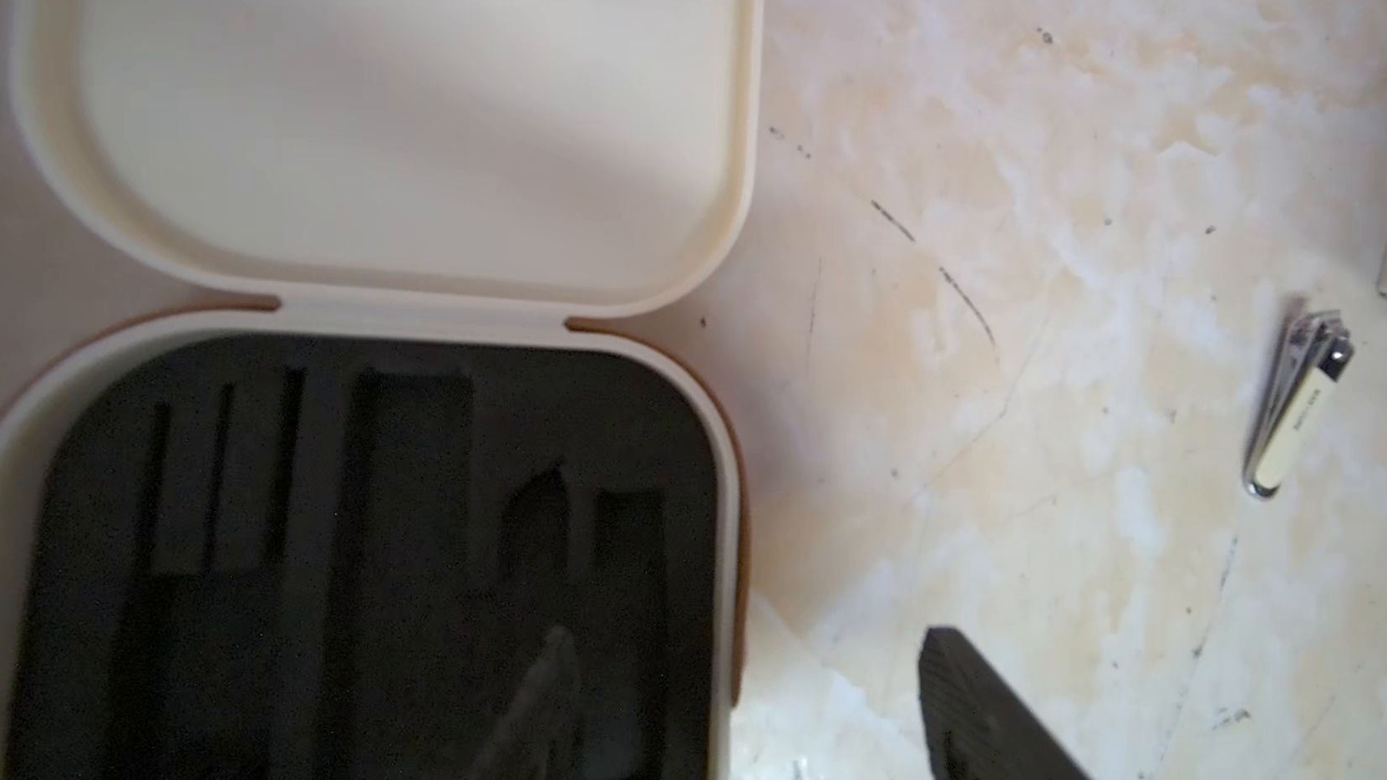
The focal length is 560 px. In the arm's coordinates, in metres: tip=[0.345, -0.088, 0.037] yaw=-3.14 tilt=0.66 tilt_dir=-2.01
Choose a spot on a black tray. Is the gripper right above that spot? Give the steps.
Black tray: at (352, 583)
Going straight down, the gripper lands at: (723, 631)
Gap right in the picture ~ -0.064 m
Gap up in the picture ~ 0.013 m
Picture right, in the arm's axes = (cos(yaw), sin(yaw)) = (cos(-3.14), sin(-3.14)) = (-1.000, -0.002)
Picture up, in the arm's axes = (-sin(yaw), cos(yaw)) = (0.002, -1.000)
Move = gap right * picture right + gap up * picture up = -0.064 * (-1.000, -0.002) + 0.013 * (0.002, -1.000) = (0.064, -0.013) m
Target = tip + move = (0.345, -0.088) + (0.064, -0.013) = (0.409, -0.101) m
Length of the move = sqrt(0.064**2 + (-0.013)**2) = 0.065 m
Lined up (within 0.02 m)? 0.065 >= 0.02, so no
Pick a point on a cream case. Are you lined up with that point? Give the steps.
Cream case: at (730, 497)
Going straight down, the gripper lands at: (723, 631)
Gap right in the picture ~ 0.001 m
Gap up in the picture ~ 0.023 m
Picture right, in the arm's axes = (cos(yaw), sin(yaw)) = (cos(-3.14), sin(-3.14)) = (-1.000, -0.002)
Picture up, in the arm's axes = (-sin(yaw), cos(yaw)) = (0.002, -1.000)
Move = gap right * picture right + gap up * picture up = 0.001 * (-1.000, -0.002) + 0.023 * (0.002, -1.000) = (-0.001, -0.023) m
Target = tip + move = (0.345, -0.088) + (-0.001, -0.023) = (0.344, -0.111) m
Length of the move = sqrt((-0.001)**2 + (-0.023)**2) = 0.023 m
Lined up (within 0.02 m)? 0.023 >= 0.02, so no
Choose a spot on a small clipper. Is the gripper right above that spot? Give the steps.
Small clipper: at (1298, 411)
Going straight down, the gripper lands at: (723, 631)
Gap right in the picture ~ 0.176 m
Gap up in the picture ~ 0.039 m
Picture right, in the arm's axes = (cos(yaw), sin(yaw)) = (cos(-3.14), sin(-3.14)) = (-1.000, -0.002)
Picture up, in the arm's axes = (-sin(yaw), cos(yaw)) = (0.002, -1.000)
Move = gap right * picture right + gap up * picture up = 0.176 * (-1.000, -0.002) + 0.039 * (0.002, -1.000) = (-0.176, -0.039) m
Target = tip + move = (0.345, -0.088) + (-0.176, -0.039) = (0.169, -0.127) m
Length of the move = sqrt((-0.176)**2 + (-0.039)**2) = 0.180 m
Lined up (within 0.02 m)? 0.180 >= 0.02, so no
